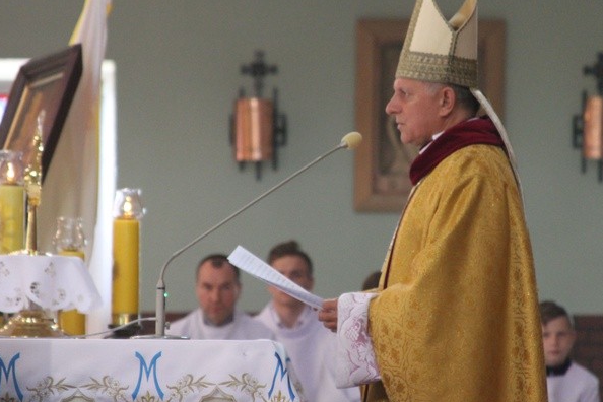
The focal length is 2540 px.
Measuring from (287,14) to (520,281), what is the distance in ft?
31.0

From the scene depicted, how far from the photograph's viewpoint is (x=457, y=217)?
6.64 meters

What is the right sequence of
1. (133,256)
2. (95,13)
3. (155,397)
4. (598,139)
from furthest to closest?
(598,139)
(95,13)
(133,256)
(155,397)

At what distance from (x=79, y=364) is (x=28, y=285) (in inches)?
30.6

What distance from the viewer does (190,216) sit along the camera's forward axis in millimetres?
15940

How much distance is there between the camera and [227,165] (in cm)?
1595

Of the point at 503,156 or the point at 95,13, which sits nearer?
the point at 503,156

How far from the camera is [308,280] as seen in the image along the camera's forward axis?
13.5 meters

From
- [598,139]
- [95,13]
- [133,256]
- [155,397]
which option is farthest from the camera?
[598,139]

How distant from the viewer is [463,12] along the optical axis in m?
7.47

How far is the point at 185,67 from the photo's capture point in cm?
1602

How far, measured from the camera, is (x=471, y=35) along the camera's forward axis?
7.46 metres

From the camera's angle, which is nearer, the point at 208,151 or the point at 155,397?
the point at 155,397

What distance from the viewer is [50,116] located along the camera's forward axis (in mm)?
9597

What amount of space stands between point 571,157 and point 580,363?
4.25ft

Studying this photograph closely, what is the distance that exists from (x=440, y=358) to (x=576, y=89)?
9619 millimetres

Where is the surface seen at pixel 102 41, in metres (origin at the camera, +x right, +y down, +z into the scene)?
(-0.80, -0.64, 10.16)

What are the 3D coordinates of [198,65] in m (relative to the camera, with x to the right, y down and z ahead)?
(-0.65, -0.86, 16.04)

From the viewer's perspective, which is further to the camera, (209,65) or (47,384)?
(209,65)

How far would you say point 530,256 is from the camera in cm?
671

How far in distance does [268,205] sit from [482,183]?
9223 mm

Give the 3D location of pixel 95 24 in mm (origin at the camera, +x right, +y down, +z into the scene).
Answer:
(-831, -712, 10266)

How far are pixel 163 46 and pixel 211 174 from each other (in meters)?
0.86
